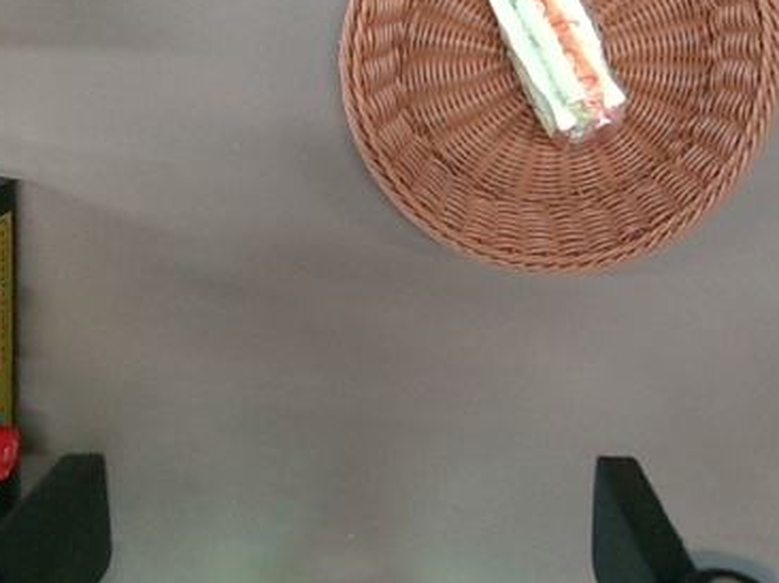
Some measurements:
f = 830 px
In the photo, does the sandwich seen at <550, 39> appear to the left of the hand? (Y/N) N
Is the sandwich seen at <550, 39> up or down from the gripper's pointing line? up
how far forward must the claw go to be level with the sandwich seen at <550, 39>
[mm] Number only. 411
